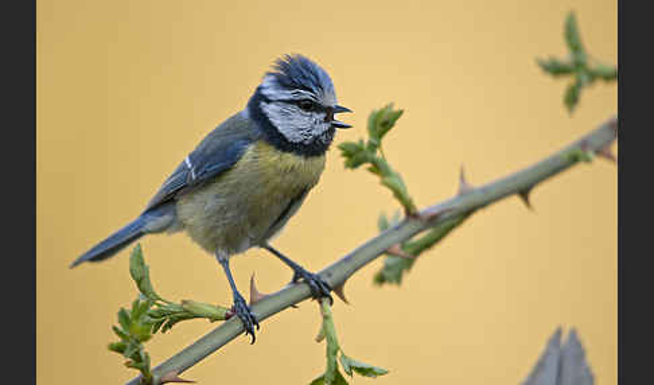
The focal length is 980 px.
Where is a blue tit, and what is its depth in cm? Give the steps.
Position in the image: (246, 177)
Opposite edges: (74, 265), (330, 80)
Size in pixels = sqrt((330 - 74)^2 + (265 - 80)^2) = 316 px
Actual size: about 10.3 cm
Distance = focal length * actual size / size in pixels = 980 * 10.3 / 316 = 31.9 cm
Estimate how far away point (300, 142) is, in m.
0.313
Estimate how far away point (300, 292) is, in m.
0.229
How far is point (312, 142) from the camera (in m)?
0.311
